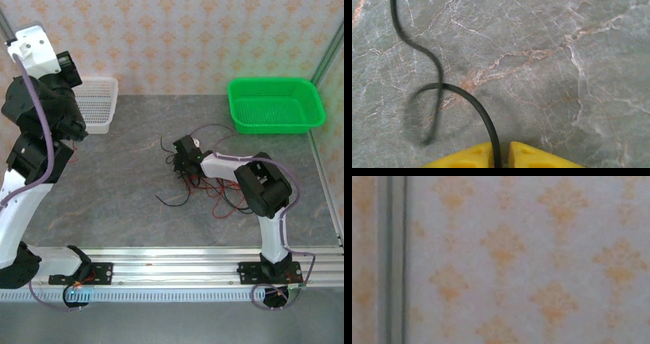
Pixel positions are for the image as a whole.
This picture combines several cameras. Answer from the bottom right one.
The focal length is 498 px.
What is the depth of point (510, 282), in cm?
62.5
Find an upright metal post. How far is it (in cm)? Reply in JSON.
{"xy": [394, 190], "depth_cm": 63.2}
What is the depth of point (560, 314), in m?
0.605
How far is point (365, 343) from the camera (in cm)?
66.5
